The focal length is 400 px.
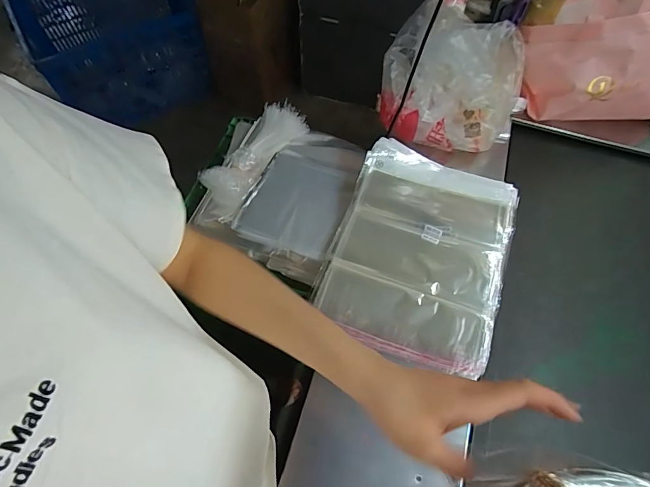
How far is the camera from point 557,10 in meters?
0.717

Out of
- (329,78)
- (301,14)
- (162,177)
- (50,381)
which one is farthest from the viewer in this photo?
(329,78)

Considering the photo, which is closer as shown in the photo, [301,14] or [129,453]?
[129,453]

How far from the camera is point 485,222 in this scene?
69.3cm

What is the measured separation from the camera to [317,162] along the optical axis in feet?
2.650

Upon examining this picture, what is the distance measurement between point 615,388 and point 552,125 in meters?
0.513

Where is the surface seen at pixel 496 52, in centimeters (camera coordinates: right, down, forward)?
(29.2, -32.6, 68.4)

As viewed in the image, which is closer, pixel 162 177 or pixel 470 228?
pixel 162 177

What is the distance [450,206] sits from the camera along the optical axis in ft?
2.363

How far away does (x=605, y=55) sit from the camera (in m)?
0.705

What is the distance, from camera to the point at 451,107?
0.695m

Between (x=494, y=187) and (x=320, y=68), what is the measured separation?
1253 millimetres

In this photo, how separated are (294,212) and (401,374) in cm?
49.5

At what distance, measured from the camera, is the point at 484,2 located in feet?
2.463

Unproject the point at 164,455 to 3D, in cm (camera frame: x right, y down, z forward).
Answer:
(-11.0, 14.6, 26.8)

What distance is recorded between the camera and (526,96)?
835 mm

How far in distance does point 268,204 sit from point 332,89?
3.908 ft

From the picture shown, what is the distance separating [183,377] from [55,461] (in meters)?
0.108

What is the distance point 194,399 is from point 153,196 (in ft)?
0.535

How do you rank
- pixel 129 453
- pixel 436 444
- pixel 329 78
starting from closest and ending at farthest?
pixel 129 453 < pixel 436 444 < pixel 329 78

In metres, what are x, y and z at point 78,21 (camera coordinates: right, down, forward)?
(-1.269, -1.145, 2.126)

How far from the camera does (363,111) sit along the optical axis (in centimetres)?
182.0

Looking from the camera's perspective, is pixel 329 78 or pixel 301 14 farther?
pixel 329 78
